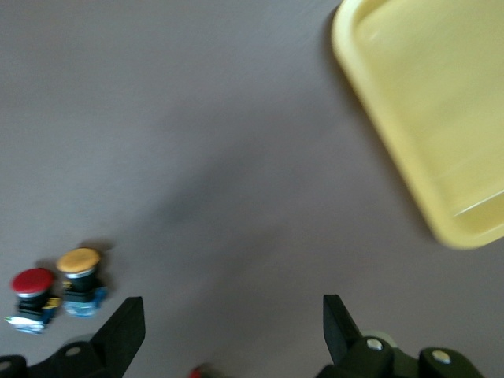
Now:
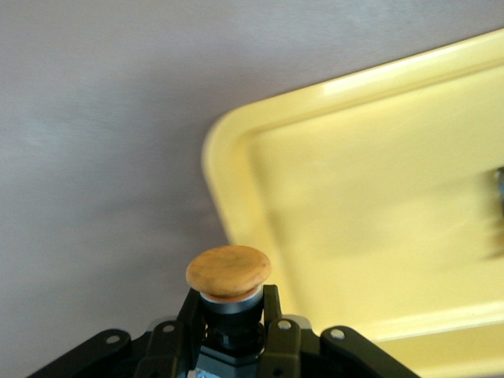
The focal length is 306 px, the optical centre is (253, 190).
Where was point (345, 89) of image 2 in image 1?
out of view
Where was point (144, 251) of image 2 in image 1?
[289, 164]
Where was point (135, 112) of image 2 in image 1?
[263, 38]
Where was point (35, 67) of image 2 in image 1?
[182, 30]
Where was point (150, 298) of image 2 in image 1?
[301, 209]
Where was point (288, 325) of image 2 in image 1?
on the gripper
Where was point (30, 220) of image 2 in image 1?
[191, 167]
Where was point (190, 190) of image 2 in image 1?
[319, 92]
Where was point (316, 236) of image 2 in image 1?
[434, 97]
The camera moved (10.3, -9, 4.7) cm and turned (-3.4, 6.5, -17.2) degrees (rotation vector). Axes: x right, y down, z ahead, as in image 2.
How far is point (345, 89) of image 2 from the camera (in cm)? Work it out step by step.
Match in image 1: out of view, so can't triangulate
Depth ≈ 18.0 cm
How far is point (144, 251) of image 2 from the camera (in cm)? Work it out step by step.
Match in image 1: (289, 164)
Lens distortion: small
Corrected for the turn = (289, 164) rotated by (3.4, -6.5, 17.2) degrees = (263, 153)
Disparity in x = 263 − 144 = 119 px
Pixels from centre = 263 − 253 = 10 px
Depth = (focal length × move right − pixels from centre × move ahead) / disparity = (306 × 10.3 − 10 × 4.7) / 119 = (3151.8 − 47) / 119 = 3104.8 / 119 = 26.1 cm
